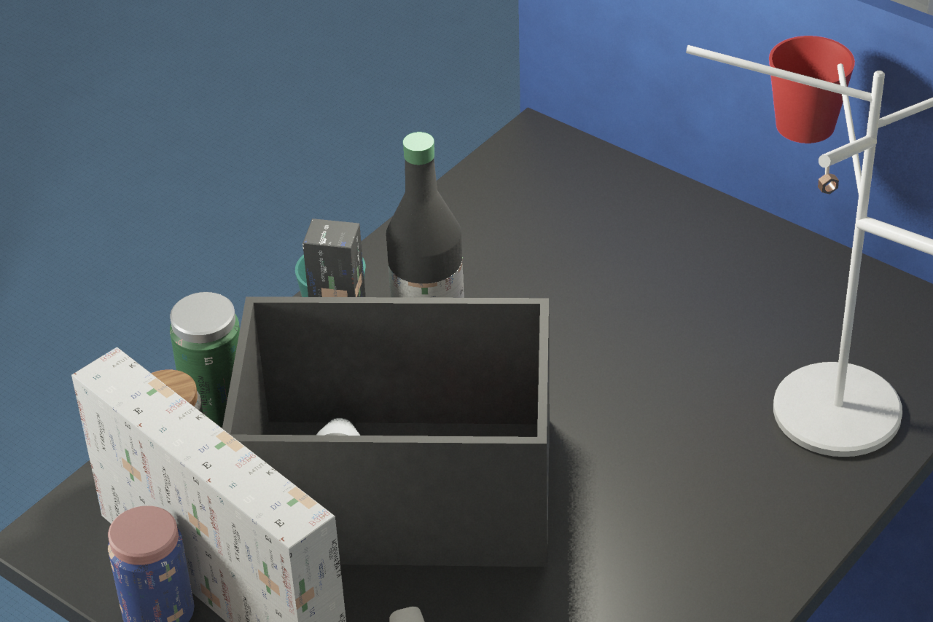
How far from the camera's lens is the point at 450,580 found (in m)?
2.01

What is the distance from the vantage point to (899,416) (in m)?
2.14

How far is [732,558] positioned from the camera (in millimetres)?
2022

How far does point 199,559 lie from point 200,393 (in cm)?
23.3

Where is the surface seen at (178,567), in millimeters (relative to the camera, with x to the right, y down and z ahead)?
(-265, 236, 1925)

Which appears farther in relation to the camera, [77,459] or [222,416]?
[77,459]

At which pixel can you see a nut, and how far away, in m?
(830, 186), 1.869 m

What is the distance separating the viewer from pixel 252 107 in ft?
13.03

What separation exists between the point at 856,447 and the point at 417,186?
1.694 feet

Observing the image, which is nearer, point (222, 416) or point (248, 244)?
point (222, 416)

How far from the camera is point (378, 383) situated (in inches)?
83.93

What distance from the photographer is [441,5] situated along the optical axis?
4211 mm

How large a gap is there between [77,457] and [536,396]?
135.2cm

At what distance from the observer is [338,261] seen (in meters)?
2.08

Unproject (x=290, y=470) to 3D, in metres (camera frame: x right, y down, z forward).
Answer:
(-0.164, 0.148, 1.945)

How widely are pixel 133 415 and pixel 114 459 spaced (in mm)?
89

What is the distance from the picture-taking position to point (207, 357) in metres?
2.10

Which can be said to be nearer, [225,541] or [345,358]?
[225,541]
